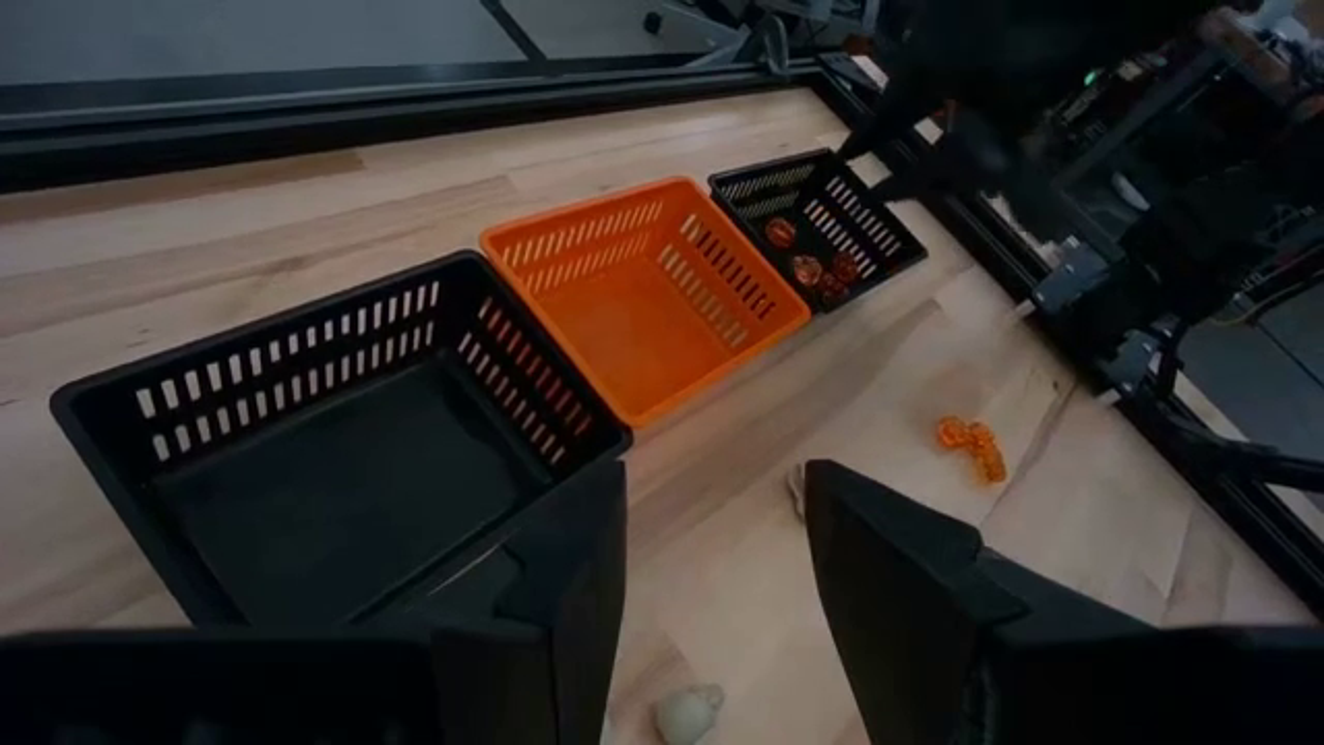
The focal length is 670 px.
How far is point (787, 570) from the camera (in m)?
0.35
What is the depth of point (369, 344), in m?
0.28
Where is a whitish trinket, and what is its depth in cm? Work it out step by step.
Location: (689, 712)
Edge pixels: (654, 713), (718, 713)
Size in pixels = 718 − 654 = 64 px
Real size ≈ 2.8 cm
Depth = focal length × real size / size in pixels = 670 × 2.8 / 64 = 29.3 cm
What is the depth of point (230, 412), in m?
0.25
